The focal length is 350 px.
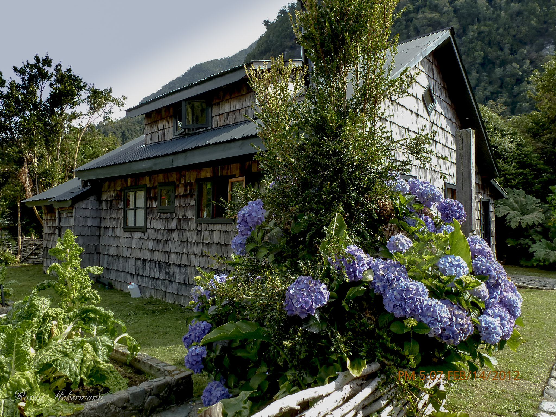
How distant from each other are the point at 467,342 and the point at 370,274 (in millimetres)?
740

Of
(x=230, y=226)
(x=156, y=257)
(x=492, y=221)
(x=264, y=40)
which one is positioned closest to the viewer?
(x=230, y=226)

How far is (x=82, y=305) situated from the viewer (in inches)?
127

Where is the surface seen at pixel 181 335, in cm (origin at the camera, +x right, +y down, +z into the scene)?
(-146, 191, 524)

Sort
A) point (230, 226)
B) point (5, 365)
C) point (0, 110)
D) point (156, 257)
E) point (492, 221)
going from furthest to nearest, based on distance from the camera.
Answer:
1. point (0, 110)
2. point (492, 221)
3. point (156, 257)
4. point (230, 226)
5. point (5, 365)

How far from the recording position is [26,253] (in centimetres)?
1745

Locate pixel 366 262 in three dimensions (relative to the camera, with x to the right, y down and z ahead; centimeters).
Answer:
(56, 35, 221)

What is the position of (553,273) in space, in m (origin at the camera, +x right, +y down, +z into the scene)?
(8.60, 2.03, 10.82)

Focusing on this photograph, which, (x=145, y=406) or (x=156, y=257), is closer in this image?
(x=145, y=406)

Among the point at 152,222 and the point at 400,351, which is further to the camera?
the point at 152,222

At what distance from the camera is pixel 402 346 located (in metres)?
2.18

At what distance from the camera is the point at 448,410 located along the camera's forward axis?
2.57 metres

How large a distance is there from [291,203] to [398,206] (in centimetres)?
86

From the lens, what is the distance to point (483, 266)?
2.34 m

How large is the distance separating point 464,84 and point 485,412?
8553 mm

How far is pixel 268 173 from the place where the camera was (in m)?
3.08

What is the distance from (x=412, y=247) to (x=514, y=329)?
99 centimetres

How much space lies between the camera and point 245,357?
2404 mm

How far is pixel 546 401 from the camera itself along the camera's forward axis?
293cm

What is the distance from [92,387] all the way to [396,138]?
5864 millimetres

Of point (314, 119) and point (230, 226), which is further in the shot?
point (230, 226)

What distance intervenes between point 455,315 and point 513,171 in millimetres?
15116

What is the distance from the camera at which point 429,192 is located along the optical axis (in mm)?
2873
